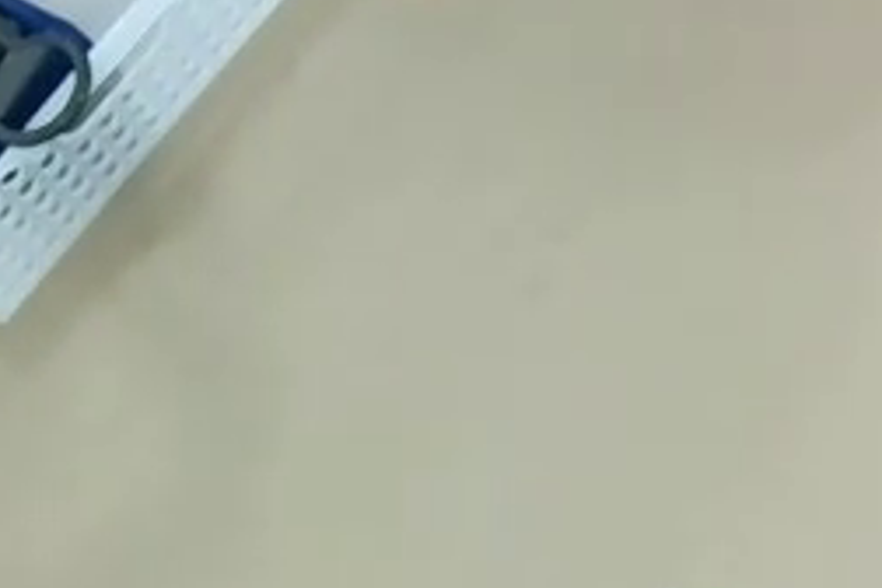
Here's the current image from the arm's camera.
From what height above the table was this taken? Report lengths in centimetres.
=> It's 39.8 centimetres up.
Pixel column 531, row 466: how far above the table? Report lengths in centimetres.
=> It's 0.0 centimetres up.
